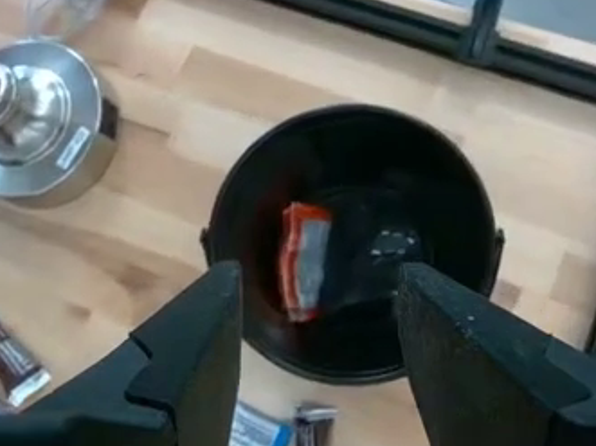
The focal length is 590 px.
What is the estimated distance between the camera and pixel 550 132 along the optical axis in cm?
41.7

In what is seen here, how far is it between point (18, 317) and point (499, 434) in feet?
1.448

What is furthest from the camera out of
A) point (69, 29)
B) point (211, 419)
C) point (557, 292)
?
point (69, 29)

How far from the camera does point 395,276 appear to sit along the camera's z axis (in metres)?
0.410

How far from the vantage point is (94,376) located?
0.215ft

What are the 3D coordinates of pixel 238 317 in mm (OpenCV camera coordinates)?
(-10, 15, 96)

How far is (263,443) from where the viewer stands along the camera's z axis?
394mm

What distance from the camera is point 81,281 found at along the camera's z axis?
44.0 cm

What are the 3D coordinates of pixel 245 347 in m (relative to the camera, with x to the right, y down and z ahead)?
(-0.037, 0.088, 0.417)

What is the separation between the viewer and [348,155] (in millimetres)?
377

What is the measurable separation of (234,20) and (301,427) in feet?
1.014

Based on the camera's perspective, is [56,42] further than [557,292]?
Yes

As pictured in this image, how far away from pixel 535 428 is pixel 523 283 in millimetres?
363

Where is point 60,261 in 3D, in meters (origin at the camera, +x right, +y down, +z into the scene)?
(-0.182, 0.029, 0.445)

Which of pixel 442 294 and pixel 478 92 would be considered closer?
pixel 442 294

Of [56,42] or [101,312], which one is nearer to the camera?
[101,312]

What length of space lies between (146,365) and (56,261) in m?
0.413

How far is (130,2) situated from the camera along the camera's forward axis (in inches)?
18.72

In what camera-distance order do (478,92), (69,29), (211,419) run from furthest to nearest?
(69,29) > (478,92) > (211,419)

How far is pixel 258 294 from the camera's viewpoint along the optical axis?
37.1 cm

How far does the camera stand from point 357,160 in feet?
1.260

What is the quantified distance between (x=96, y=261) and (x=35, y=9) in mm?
223

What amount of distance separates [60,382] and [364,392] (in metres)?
0.221
